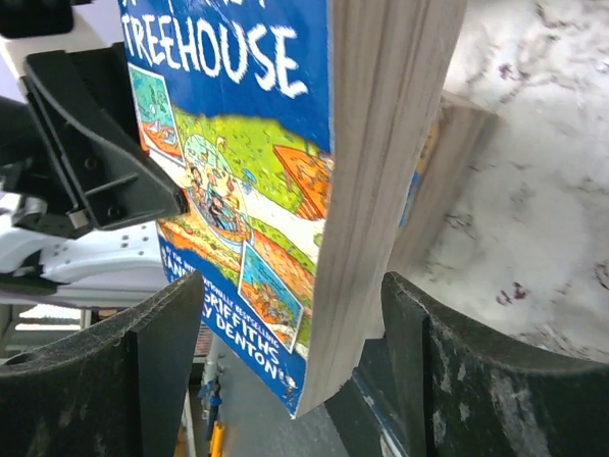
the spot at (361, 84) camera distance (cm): 9.7
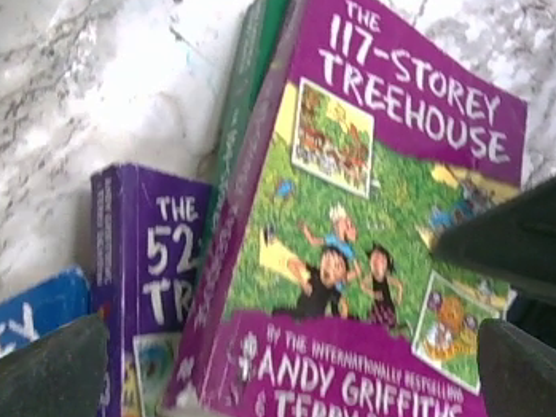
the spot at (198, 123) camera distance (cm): 29.0
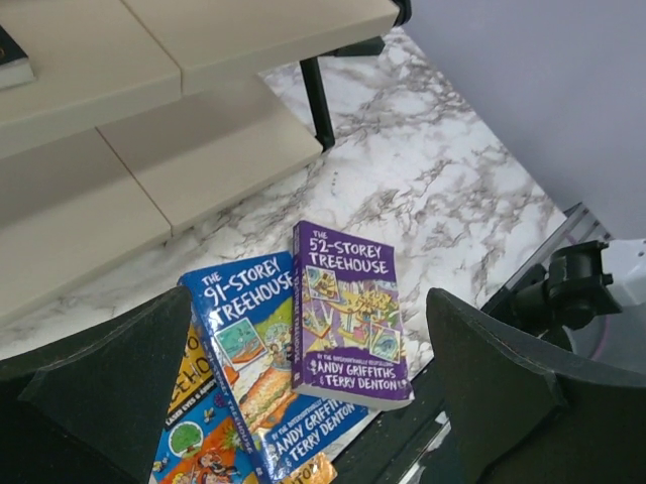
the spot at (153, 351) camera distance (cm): 11.5
